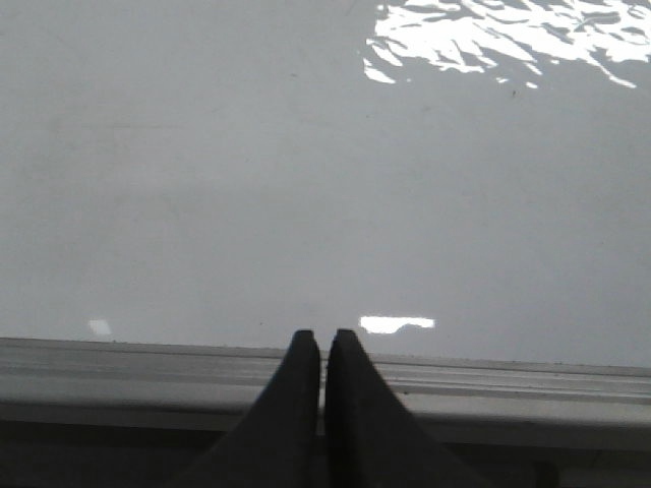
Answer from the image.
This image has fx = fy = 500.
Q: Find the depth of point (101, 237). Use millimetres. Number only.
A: 180
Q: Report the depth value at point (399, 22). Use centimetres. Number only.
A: 19
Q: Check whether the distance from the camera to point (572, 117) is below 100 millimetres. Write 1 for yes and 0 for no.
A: 0
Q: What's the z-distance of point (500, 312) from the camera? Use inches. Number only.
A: 7
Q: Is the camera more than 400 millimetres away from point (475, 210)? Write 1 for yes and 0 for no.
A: 0
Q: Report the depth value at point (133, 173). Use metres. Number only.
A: 0.18
